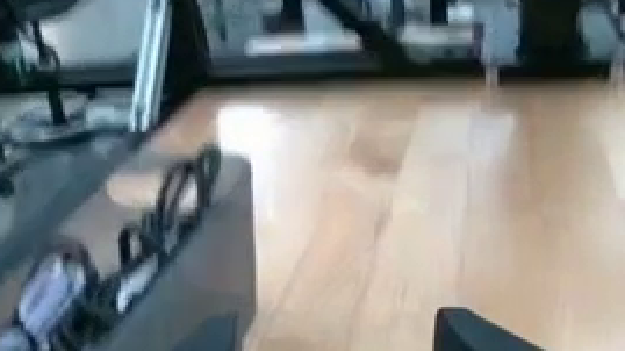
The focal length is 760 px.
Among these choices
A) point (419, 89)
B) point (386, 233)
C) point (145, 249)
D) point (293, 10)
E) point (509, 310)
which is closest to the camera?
point (145, 249)

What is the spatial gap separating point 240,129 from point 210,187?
33.2cm

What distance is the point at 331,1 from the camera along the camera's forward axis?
785mm

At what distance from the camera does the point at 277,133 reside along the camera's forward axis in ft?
2.167

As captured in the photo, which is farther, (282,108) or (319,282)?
(282,108)

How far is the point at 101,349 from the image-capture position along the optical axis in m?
0.252

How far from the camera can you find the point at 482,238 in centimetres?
44.9

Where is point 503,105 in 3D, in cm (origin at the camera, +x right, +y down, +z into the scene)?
(16.2, -5.9, 65.9)

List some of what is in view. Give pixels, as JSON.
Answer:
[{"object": "tray", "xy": [40, 345]}]

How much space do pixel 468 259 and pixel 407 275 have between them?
0.037m

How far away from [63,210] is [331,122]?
30.1 centimetres

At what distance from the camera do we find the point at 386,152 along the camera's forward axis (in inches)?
23.24

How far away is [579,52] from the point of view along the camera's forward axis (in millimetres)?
705

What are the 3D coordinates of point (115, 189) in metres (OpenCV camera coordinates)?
(-0.113, 0.008, 0.428)

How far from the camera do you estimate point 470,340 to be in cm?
9.5

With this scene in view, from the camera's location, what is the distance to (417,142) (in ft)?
1.980

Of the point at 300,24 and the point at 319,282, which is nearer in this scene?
the point at 319,282

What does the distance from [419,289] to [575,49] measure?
0.392 m
